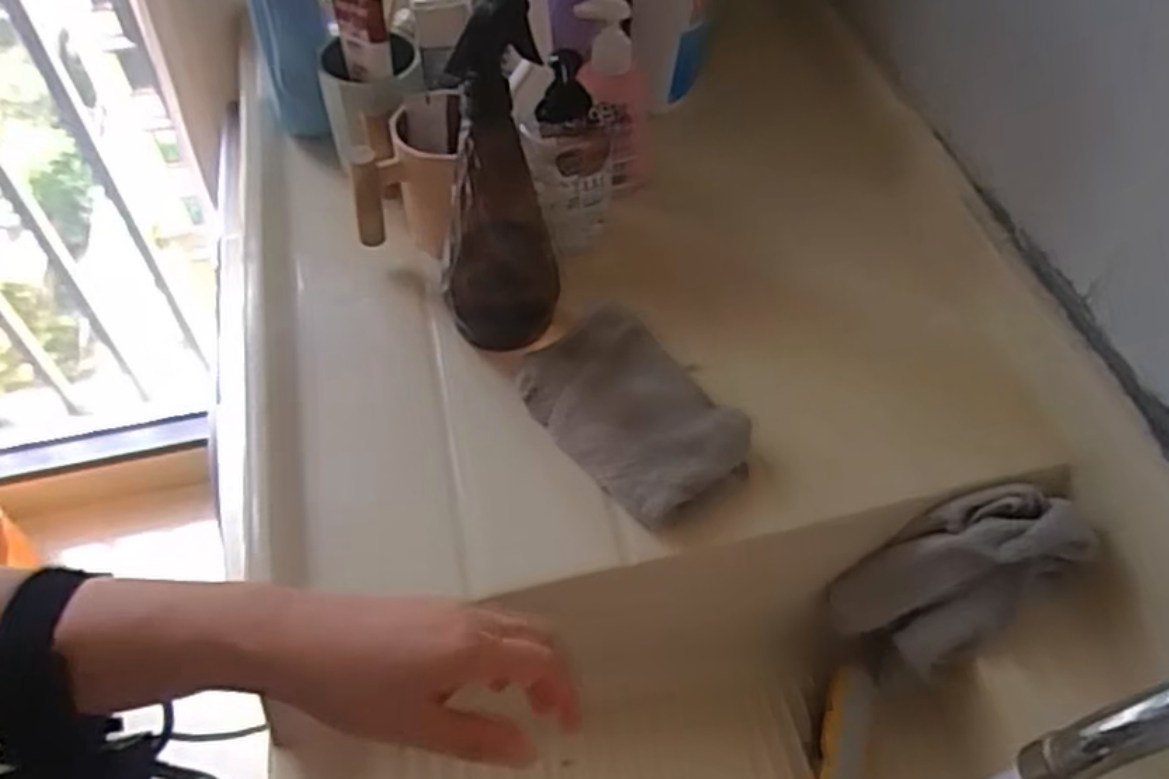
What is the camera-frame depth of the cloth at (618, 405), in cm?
60.2
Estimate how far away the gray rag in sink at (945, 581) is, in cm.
59.9
